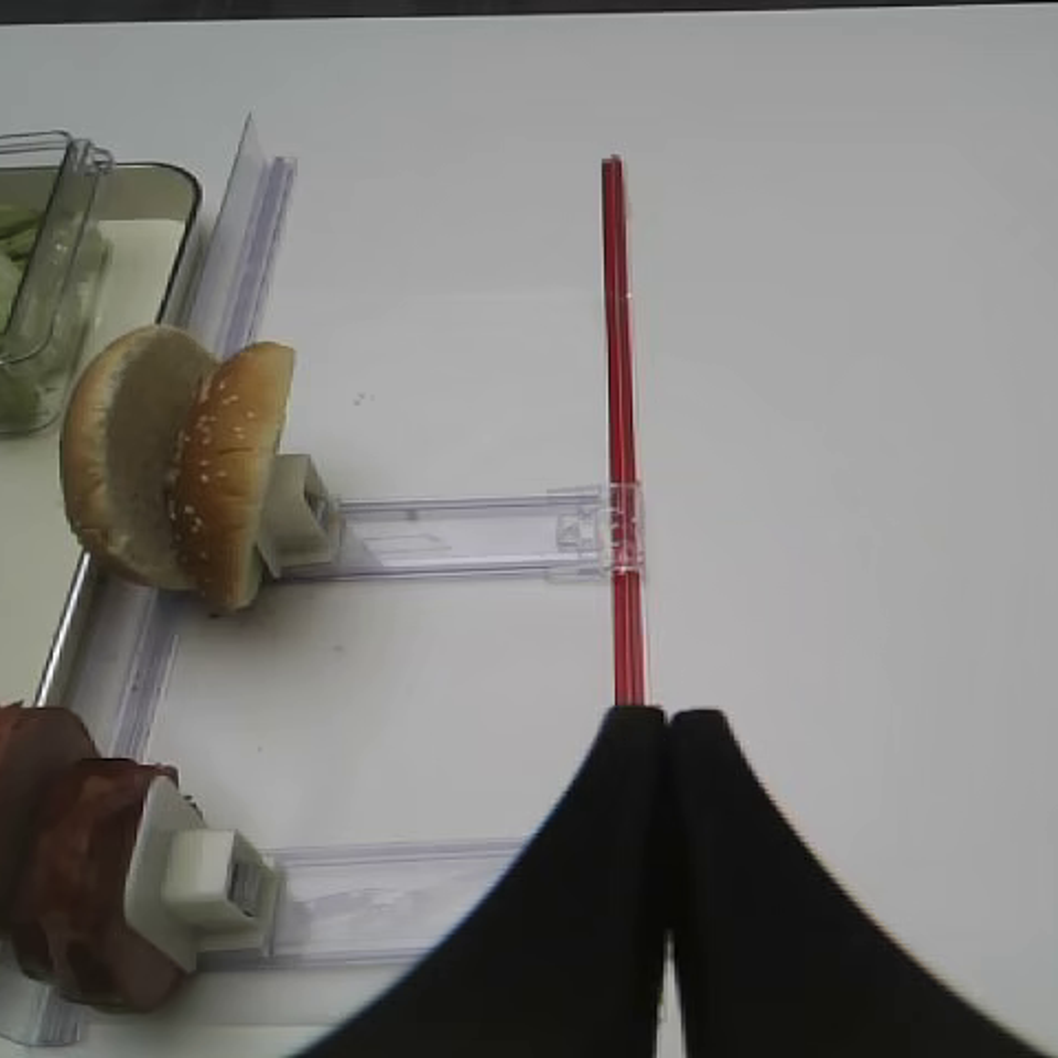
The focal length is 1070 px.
- If the seeded bun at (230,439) slid sideways at a constant speed, which way, left or right, would get it out of the photo sooner?
= left
- If someone who confuses left with right were asked to point at the object on the left here, which would they point at, the red strip or the seeded bun?
= the red strip
